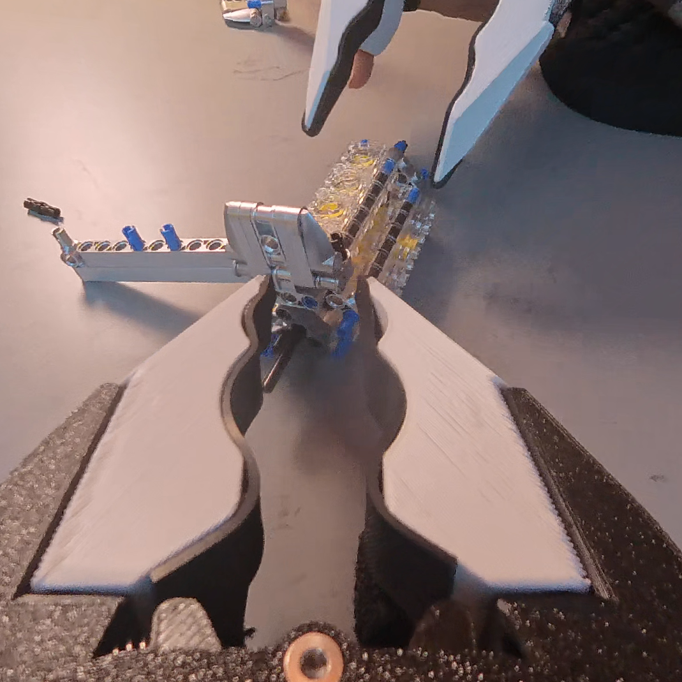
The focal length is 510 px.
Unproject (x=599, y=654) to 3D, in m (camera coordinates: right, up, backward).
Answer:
(0.028, -0.035, -0.058)

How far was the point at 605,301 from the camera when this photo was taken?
23.0cm

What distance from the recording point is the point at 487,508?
0.243 ft

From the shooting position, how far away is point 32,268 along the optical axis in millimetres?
211

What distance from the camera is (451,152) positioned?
0.661 feet

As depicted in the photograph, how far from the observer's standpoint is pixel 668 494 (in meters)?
0.186

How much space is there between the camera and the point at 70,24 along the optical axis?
0.304m

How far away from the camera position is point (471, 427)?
0.288 ft

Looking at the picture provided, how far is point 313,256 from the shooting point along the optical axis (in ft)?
0.487

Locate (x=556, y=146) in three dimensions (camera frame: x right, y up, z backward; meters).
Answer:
(0.117, 0.106, -0.283)

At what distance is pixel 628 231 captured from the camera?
0.253 meters

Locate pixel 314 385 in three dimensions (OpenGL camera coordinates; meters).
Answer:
(-0.010, -0.017, -0.196)
